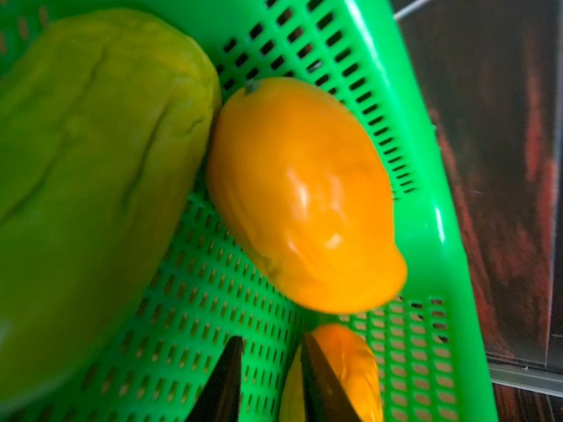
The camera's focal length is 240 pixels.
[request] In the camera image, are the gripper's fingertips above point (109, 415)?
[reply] Yes.
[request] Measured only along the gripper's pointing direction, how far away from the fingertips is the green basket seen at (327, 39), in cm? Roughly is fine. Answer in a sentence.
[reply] The fingertips would come level with the green basket after a forward move of 5 cm.
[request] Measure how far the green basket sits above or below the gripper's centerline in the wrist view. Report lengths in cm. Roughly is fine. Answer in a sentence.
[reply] In the gripper's frame, the green basket's up/down displacement from the approach line is 10 cm up.
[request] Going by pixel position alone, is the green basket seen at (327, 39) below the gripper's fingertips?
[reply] No.
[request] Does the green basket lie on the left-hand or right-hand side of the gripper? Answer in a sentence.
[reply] To grasp the green basket, the jaws have to slide right.
